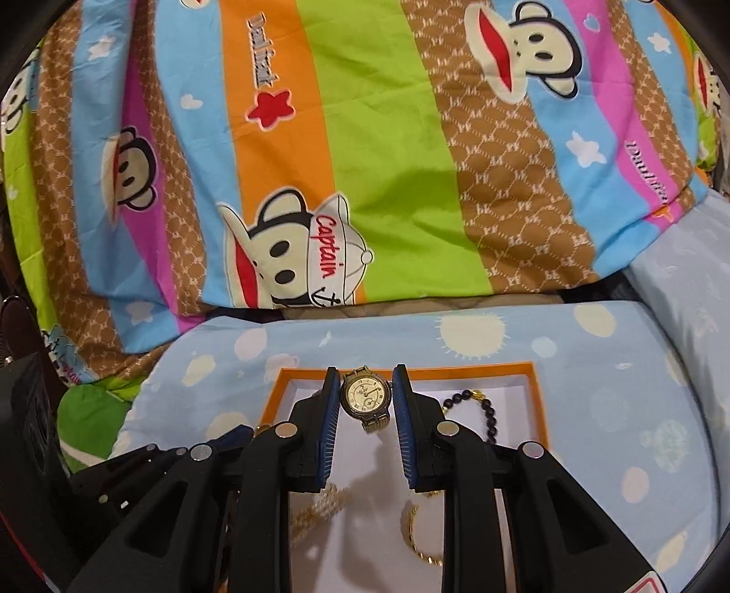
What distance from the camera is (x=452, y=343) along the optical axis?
0.803ft

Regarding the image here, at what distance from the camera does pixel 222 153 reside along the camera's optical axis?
1.021 ft

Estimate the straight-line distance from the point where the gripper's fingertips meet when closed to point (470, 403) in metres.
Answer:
0.112

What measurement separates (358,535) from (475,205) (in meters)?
0.347

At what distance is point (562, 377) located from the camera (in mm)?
189

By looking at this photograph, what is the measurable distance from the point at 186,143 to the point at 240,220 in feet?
0.530

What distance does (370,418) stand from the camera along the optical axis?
11.2cm

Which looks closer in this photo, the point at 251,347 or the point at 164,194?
the point at 251,347

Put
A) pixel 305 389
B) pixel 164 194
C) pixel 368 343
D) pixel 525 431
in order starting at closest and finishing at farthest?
1. pixel 525 431
2. pixel 305 389
3. pixel 368 343
4. pixel 164 194

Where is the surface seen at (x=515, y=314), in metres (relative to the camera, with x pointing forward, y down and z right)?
(0.251, 0.008, 0.146)

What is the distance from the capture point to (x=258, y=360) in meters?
0.285

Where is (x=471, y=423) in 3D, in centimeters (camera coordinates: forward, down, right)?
(18.7, 8.6, 7.8)

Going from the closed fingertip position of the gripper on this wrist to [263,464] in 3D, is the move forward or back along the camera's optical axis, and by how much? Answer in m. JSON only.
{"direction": "back", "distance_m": 0.069}

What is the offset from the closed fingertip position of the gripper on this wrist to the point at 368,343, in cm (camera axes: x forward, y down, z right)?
(14.0, -0.1, 0.1)

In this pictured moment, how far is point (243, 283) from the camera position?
1.247 ft

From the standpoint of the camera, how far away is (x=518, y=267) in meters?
0.298

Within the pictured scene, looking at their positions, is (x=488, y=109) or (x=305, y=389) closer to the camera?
(x=305, y=389)

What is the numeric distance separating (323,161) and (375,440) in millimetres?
315

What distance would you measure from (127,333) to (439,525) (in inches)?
23.55

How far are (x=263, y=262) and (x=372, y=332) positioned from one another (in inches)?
6.82

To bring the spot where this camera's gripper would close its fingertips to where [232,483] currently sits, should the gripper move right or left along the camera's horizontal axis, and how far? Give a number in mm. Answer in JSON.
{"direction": "left", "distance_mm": 38}

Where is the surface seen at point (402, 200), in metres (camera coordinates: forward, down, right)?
(0.321, -0.127, 0.043)

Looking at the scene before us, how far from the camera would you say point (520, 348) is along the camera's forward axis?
222 mm

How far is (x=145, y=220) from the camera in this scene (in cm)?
41.6

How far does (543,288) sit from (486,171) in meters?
0.152

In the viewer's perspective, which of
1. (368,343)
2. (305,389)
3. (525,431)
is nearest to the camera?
(525,431)

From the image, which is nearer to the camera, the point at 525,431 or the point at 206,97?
the point at 525,431
